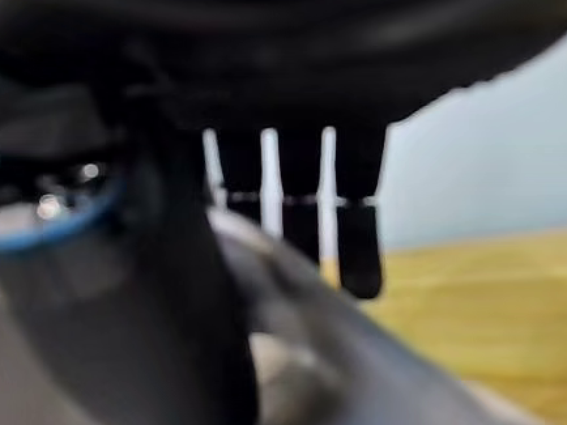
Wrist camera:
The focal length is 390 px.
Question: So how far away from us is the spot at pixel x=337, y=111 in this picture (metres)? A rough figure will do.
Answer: I'd say 0.07 metres.

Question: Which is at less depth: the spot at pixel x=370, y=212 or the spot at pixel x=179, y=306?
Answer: I'd say the spot at pixel x=179, y=306.

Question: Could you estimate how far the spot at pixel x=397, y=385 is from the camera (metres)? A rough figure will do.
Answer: 0.08 metres.

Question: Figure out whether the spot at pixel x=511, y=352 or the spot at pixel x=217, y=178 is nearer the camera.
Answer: Pretty sure it's the spot at pixel x=217, y=178.

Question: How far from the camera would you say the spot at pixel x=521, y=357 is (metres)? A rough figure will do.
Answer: About 0.19 metres.

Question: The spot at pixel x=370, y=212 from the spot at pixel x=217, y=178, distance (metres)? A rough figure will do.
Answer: They're about 0.05 metres apart.

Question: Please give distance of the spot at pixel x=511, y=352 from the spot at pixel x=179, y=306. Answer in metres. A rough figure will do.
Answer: About 0.19 metres.

